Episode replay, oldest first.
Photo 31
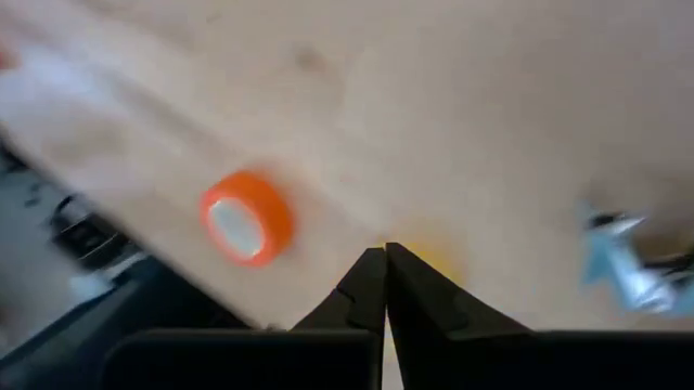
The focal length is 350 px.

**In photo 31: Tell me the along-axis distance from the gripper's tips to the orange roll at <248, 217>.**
Approx. 10.3 centimeters.

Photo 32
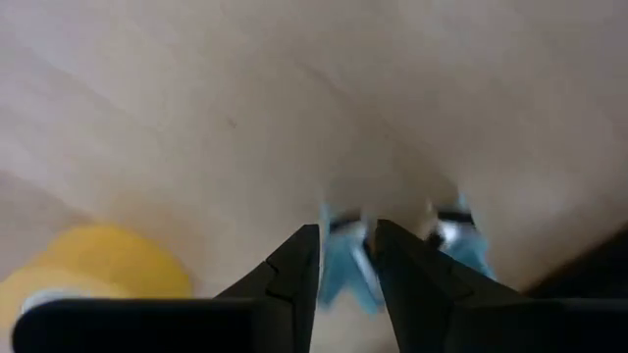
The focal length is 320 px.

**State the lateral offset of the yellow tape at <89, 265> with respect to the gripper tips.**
8.8 centimeters left.

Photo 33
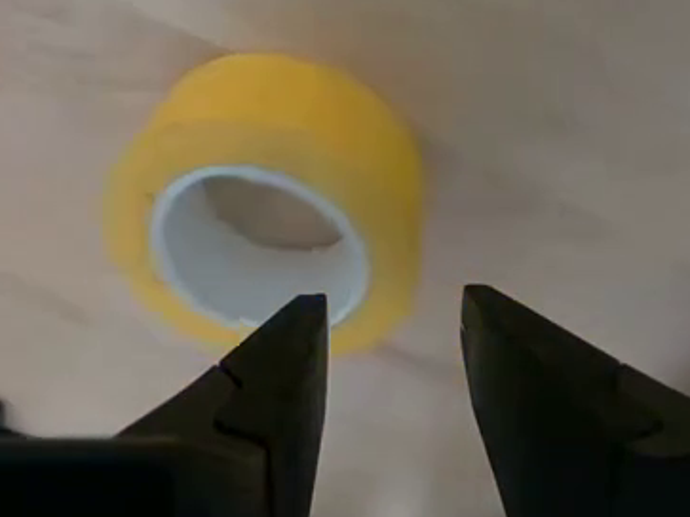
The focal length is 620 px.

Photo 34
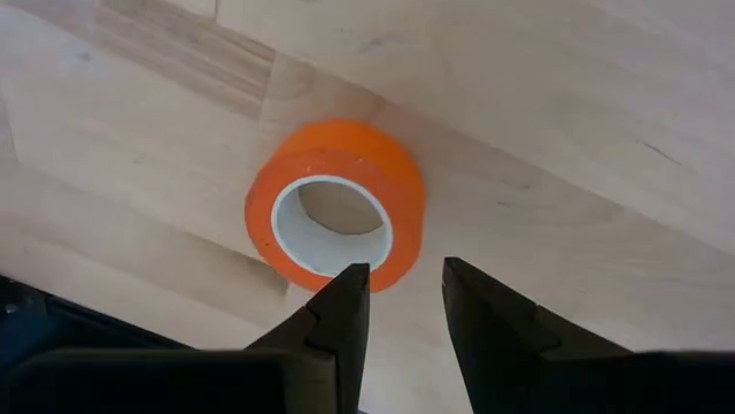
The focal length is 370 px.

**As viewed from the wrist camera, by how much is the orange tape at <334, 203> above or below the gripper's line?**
0.4 centimeters up.

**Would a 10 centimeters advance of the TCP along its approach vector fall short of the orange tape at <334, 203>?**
No.

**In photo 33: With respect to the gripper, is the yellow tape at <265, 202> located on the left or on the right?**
Left.

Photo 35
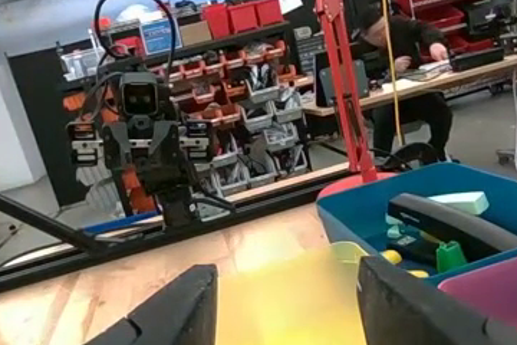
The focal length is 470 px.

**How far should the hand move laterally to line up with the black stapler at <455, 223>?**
19.6 centimeters right.

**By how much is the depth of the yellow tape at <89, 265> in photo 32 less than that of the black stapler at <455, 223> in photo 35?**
34.3 centimeters.

